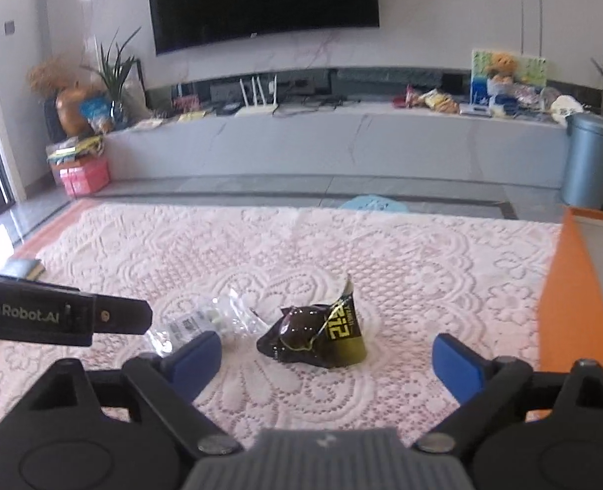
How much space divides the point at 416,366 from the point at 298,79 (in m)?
1.78

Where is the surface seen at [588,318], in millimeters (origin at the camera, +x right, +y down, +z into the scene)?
(176, 45, 177)

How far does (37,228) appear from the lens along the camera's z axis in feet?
5.71

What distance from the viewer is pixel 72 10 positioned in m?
1.79

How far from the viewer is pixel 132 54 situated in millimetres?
1888

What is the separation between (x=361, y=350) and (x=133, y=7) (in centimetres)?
231.1

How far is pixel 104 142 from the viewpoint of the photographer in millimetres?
1987

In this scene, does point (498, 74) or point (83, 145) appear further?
point (83, 145)

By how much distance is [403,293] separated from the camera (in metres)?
0.37

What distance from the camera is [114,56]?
6.239 ft

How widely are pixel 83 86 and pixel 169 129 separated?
84.3cm

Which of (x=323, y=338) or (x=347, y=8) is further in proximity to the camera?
(x=347, y=8)

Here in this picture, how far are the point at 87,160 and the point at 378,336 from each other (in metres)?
2.19

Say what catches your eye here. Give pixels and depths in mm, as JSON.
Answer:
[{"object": "long grey bench", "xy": [333, 148], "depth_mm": 1679}, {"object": "blue bin", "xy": [589, 160], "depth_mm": 1165}, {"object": "orange box", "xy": [576, 312], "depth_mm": 200}]

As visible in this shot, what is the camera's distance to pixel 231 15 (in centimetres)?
157.8

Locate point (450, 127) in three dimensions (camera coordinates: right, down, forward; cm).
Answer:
(64.0, -51.6, 147.5)

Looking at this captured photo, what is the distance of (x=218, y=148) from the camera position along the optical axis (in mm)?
1837

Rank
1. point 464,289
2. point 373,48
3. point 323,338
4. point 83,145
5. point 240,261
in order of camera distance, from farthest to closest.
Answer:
point 83,145 → point 373,48 → point 240,261 → point 464,289 → point 323,338
